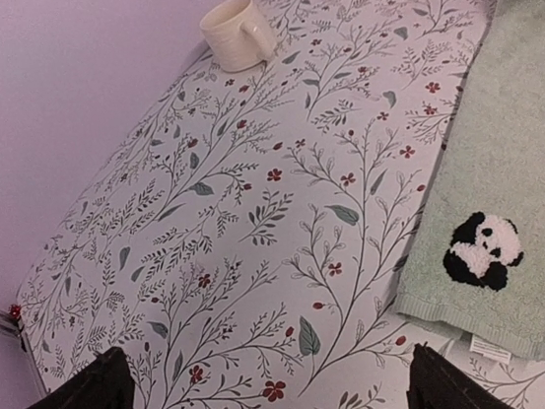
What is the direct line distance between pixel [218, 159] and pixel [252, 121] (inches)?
Roughly 2.5 in.
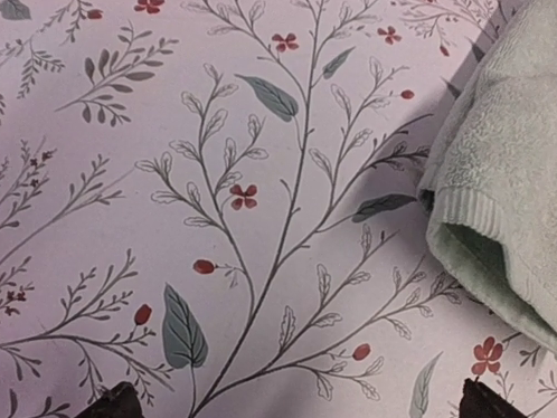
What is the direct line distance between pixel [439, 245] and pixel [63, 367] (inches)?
Roughly 6.1 in.
